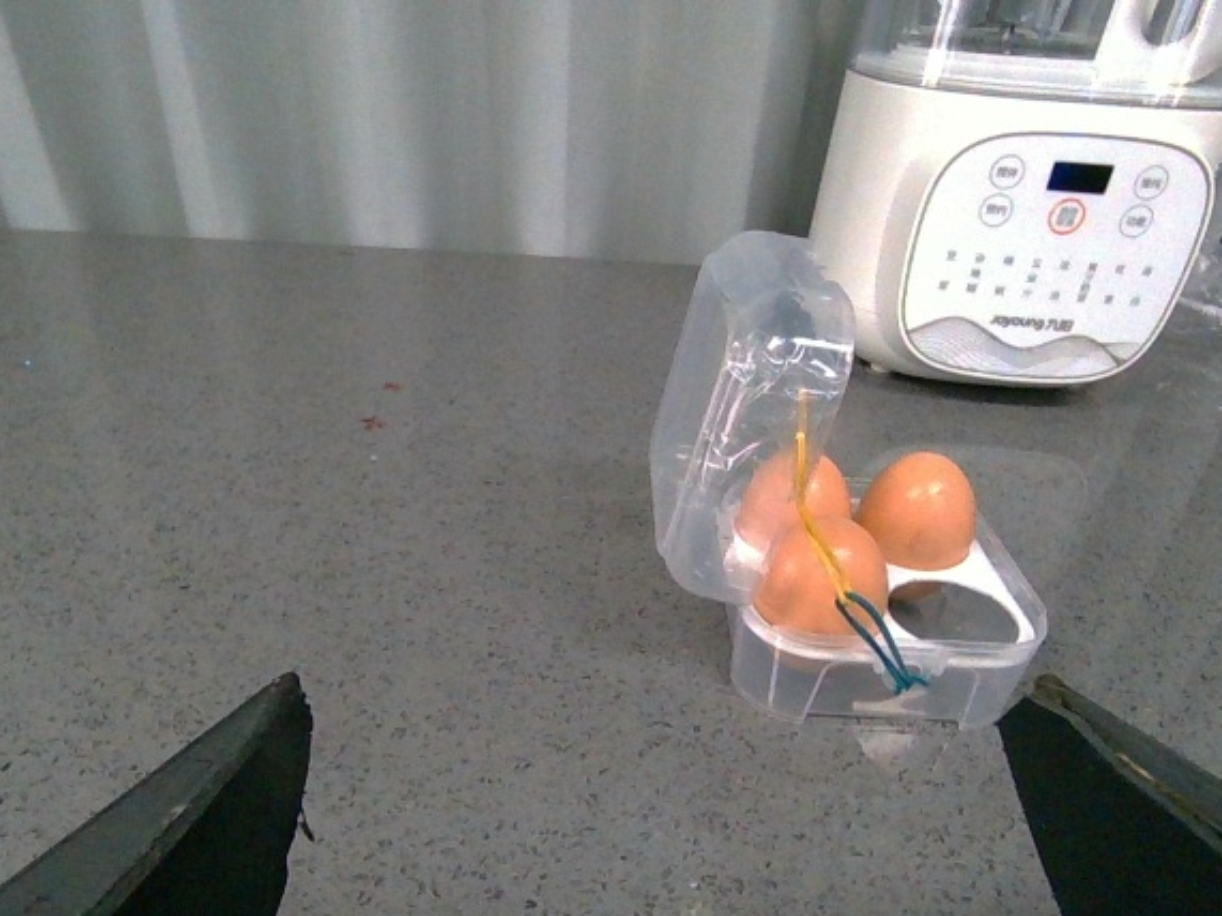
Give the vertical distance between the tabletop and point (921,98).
It's 16.0 centimeters up.

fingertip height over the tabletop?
I'd estimate 12.6 centimeters.

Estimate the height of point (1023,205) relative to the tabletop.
It's 11.6 centimeters up.

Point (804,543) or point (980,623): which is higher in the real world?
Point (804,543) is higher.

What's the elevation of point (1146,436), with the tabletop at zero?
It's 0.0 centimeters up.

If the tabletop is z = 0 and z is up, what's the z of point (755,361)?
Its height is 12.3 centimeters.

